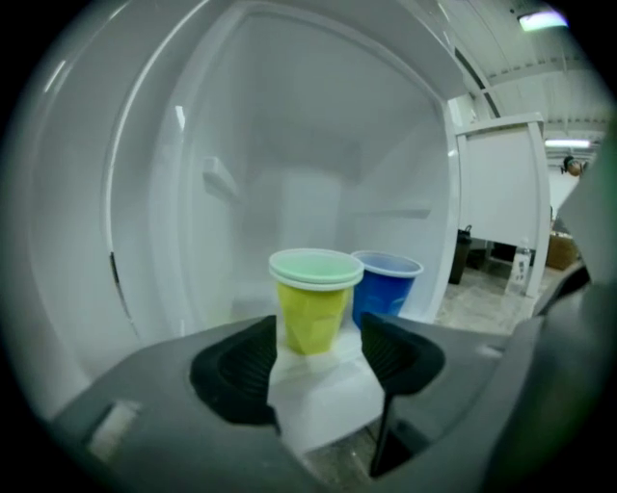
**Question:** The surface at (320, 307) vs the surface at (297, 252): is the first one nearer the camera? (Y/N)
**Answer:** Y

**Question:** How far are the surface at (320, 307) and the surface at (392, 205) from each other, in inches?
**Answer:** ~7.4 in

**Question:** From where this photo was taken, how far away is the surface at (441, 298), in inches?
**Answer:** ~5.9 in

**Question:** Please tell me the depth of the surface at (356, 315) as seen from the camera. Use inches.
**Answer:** ~5.7 in

